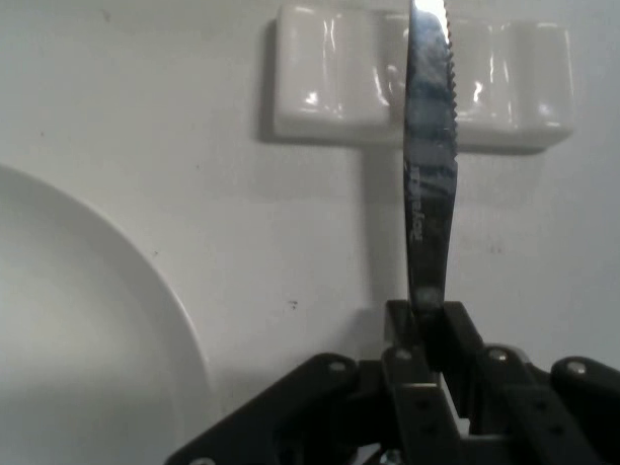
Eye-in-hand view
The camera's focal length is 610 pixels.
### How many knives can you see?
There is one knife.

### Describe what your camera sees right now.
A black gripper is holding a metal table knife over a glossy white ceramic rest, with part of a white plate to the left on a pale surface.

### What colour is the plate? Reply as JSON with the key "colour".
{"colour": "white"}

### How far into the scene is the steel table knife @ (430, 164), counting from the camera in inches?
7.3 inches

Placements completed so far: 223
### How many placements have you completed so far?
223 placements

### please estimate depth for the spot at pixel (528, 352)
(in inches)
8.4 inches

